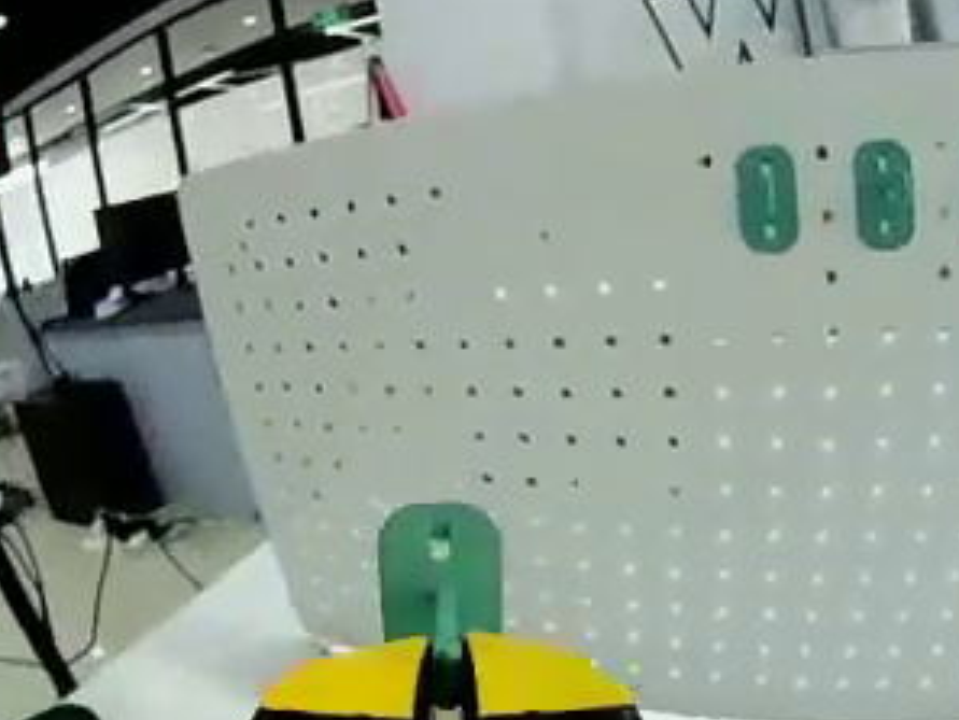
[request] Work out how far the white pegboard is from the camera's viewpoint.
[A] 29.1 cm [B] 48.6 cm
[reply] [A]
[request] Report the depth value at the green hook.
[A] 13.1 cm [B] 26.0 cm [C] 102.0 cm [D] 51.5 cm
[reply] [A]
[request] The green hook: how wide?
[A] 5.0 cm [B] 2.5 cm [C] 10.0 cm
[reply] [B]
